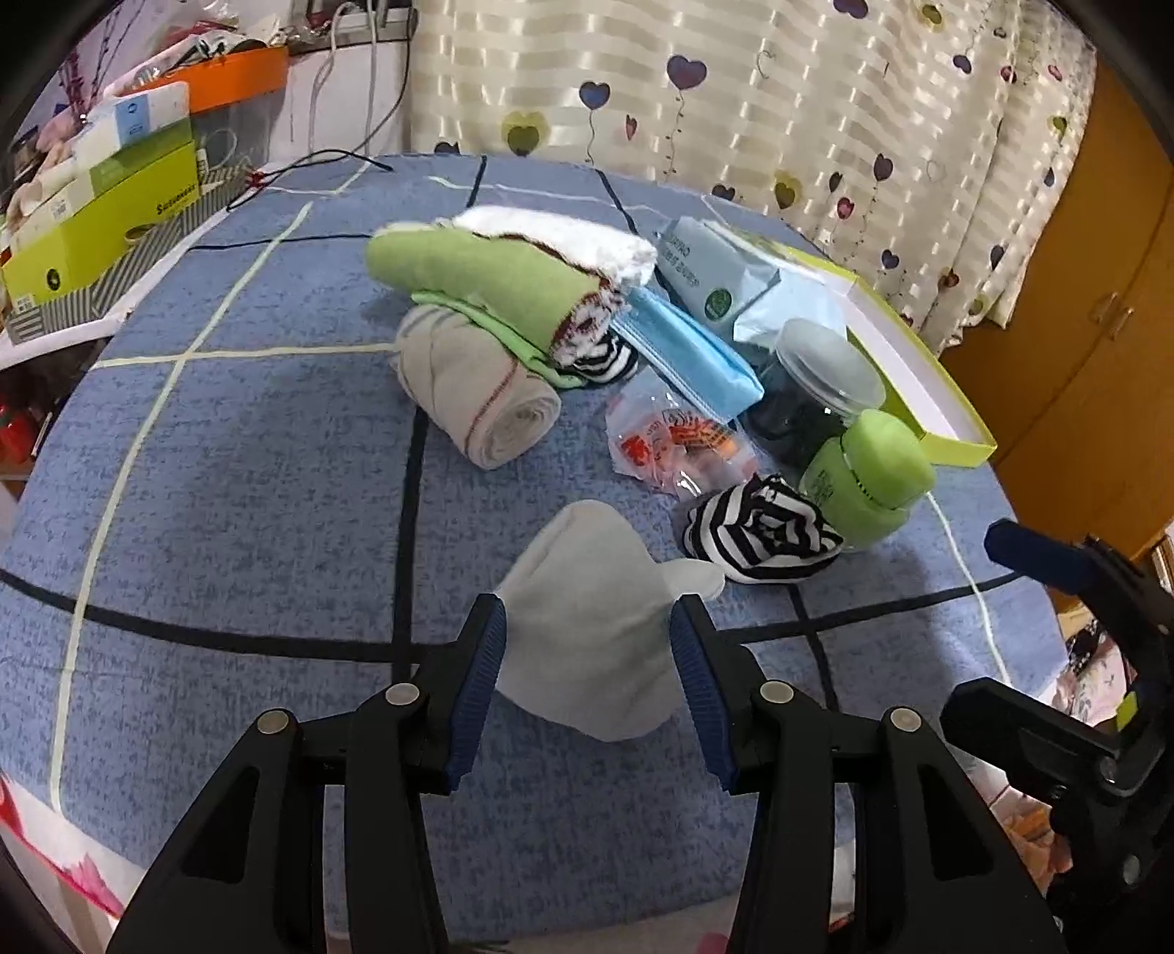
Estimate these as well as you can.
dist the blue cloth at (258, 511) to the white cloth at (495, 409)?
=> 10.8 cm
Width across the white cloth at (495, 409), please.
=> 4.0 cm
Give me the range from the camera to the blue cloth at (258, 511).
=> 14.9 cm
